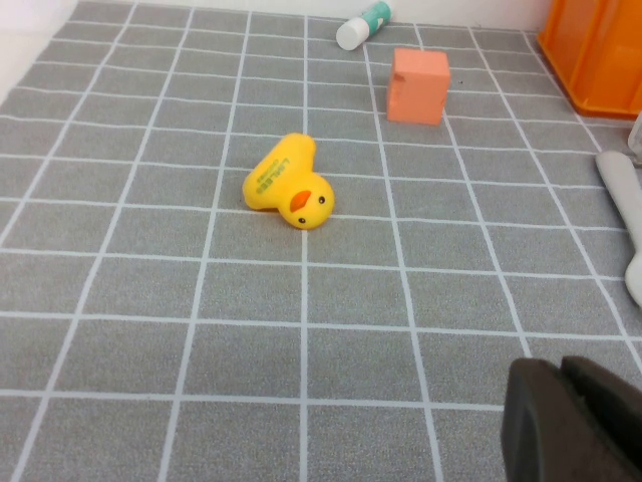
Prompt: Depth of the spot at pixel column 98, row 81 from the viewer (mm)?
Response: In this image, the depth of the spot at pixel column 98, row 81 is roughly 426mm.

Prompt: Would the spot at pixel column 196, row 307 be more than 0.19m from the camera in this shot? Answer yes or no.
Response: Yes

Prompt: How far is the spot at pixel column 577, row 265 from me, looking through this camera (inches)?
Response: Along the camera's viewing axis, the spot at pixel column 577, row 265 is 12.4in out.

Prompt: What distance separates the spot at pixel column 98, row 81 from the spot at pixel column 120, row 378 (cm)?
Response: The straight-line distance between the spot at pixel column 98, row 81 and the spot at pixel column 120, row 378 is 25.8cm.

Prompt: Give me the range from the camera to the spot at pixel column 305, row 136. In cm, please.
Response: The distance between the lens and the spot at pixel column 305, row 136 is 32.6cm.

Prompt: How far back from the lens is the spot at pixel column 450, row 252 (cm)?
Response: The spot at pixel column 450, row 252 is at a depth of 31.6cm.

